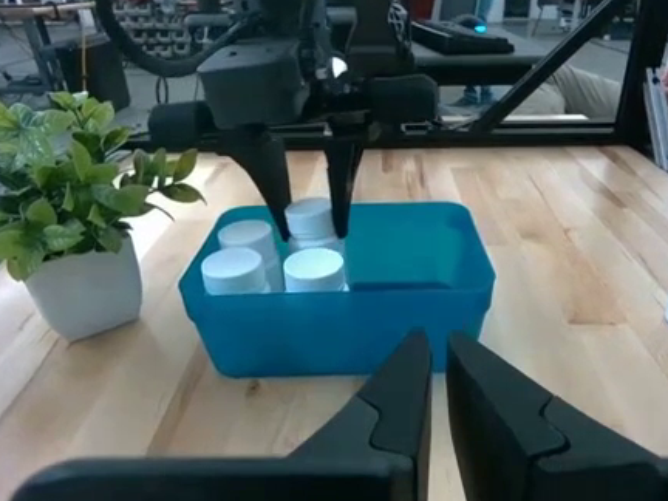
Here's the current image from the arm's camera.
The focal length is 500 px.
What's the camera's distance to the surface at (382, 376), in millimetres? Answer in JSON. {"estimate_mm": 81}
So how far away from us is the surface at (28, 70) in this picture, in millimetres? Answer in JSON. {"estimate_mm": 3690}
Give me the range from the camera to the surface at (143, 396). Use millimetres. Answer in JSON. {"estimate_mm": 323}
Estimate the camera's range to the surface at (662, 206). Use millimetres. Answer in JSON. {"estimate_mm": 532}
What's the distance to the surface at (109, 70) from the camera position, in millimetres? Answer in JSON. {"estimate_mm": 3710}
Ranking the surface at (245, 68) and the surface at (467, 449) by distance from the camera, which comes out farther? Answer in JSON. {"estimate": "surface at (245, 68)"}
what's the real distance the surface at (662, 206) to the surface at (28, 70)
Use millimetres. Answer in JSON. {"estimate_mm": 4158}
